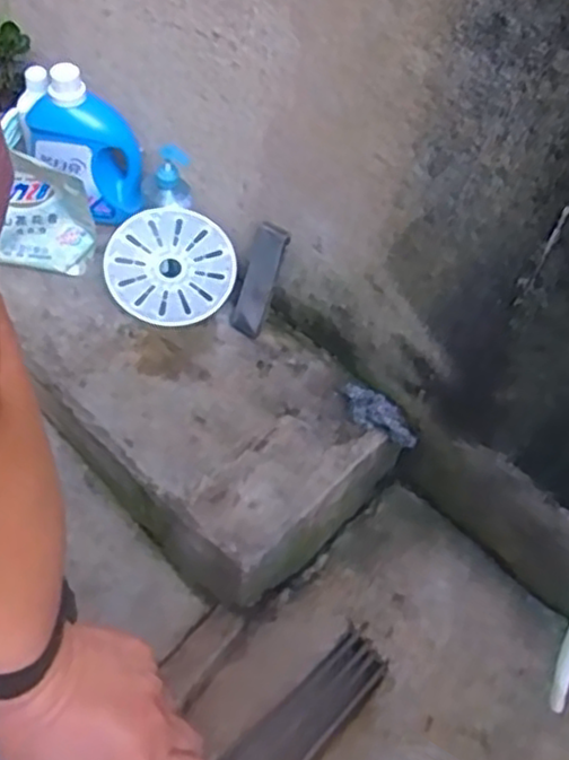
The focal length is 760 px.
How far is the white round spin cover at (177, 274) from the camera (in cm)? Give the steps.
Opposite edges: (101, 266), (237, 266)
Actual span ~ 22.6 cm
Span in pixels = 237 - 101 = 136 px
Depth = focal length * actual span / span in pixels = 760 * 22.6 / 136 = 126.3 cm
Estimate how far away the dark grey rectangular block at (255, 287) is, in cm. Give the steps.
Opposite edges: (275, 225), (241, 333)
Actual span ~ 19.0 cm
Span in pixels = sqrt((275 - 241)**2 + (333 - 225)**2) = 113 px
Depth = focal length * actual span / span in pixels = 760 * 19.0 / 113 = 127.8 cm
